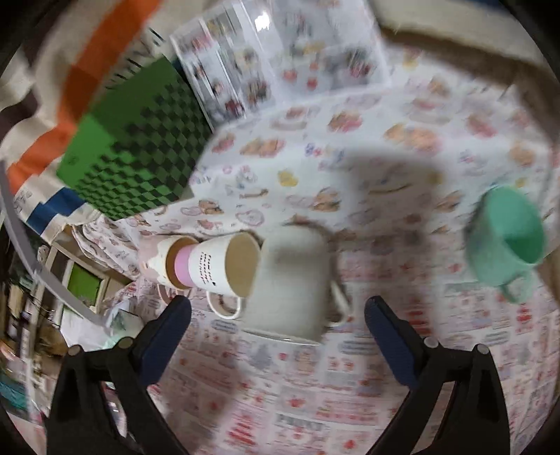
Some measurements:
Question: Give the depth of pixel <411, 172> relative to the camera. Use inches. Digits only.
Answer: 5.8

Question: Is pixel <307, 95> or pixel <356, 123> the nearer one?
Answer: pixel <356, 123>

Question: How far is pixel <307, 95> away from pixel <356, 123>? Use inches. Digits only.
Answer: 3.0

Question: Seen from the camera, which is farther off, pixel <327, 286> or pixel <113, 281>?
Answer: pixel <113, 281>

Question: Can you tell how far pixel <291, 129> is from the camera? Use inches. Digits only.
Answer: 7.1

